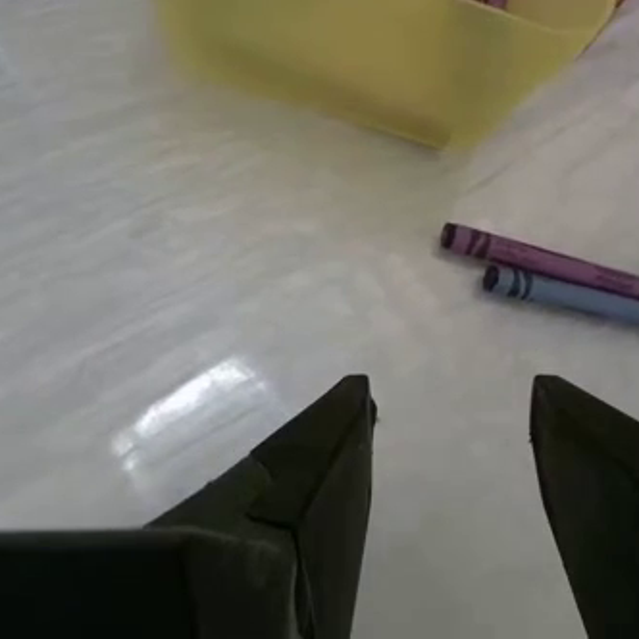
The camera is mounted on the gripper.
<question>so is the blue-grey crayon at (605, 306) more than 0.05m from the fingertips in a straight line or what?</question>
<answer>Yes.</answer>
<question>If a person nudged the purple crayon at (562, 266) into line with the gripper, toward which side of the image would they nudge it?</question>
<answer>Left.</answer>
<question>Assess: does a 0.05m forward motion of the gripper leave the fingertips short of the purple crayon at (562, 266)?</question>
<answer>Yes.</answer>
